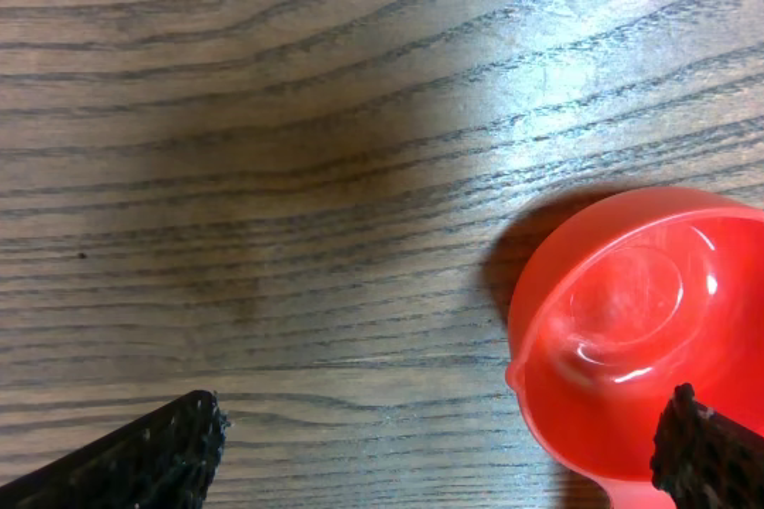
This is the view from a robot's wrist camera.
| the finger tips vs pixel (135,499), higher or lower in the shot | higher |
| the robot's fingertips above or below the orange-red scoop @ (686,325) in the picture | below |
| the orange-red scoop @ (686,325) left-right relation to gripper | right |
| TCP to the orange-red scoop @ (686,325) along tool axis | 2.5 cm |
